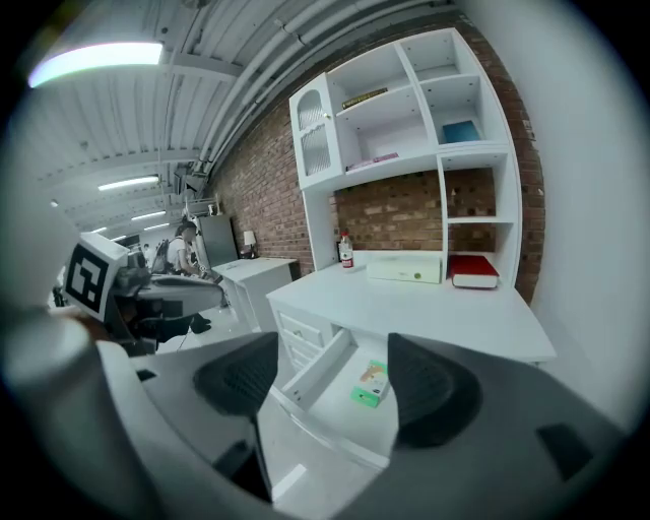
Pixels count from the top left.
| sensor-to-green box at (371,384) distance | 31.8 cm |
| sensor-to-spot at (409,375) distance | 6.3 cm |
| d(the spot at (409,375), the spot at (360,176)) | 82.3 cm |
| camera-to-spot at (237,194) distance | 207.8 cm |
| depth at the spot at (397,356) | 7.5 cm |
